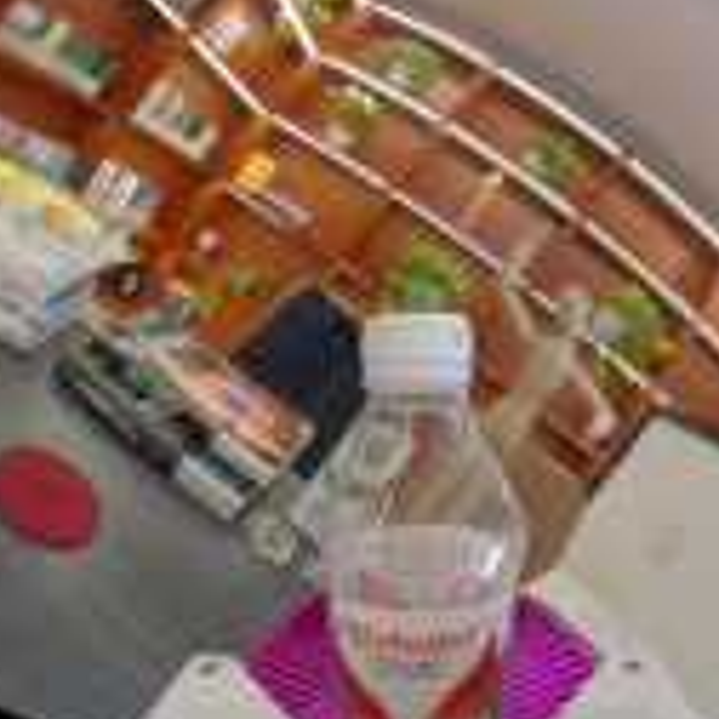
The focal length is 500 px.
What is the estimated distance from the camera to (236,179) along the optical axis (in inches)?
94.89

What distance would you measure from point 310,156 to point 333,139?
200 millimetres

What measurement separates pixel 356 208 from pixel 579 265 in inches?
44.88

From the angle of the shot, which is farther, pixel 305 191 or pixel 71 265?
pixel 305 191

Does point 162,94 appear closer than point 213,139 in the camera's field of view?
Yes

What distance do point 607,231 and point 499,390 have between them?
98.6 cm

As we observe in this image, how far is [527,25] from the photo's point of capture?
6.121 feet

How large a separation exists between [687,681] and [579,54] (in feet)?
7.82

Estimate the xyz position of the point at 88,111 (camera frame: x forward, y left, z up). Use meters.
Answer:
(1.559, 1.092, 0.980)

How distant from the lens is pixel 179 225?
8.268 feet

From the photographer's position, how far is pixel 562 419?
2.30 m

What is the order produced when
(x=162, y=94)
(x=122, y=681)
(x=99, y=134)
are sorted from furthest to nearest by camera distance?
1. (x=162, y=94)
2. (x=99, y=134)
3. (x=122, y=681)

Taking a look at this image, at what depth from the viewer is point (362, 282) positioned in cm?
235.0

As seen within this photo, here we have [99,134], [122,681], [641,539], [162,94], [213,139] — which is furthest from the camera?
[213,139]

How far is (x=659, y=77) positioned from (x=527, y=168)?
79.4 cm

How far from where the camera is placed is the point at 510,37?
2037 mm

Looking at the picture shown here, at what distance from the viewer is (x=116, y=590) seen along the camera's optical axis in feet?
0.81

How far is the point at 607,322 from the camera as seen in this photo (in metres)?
2.07

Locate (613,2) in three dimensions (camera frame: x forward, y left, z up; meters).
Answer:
(1.365, -0.928, 1.423)

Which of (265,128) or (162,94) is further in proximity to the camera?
(265,128)

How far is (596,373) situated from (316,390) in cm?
158.4

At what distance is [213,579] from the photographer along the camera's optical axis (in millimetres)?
314

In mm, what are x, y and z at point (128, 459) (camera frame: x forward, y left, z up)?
(370, 190, -78)
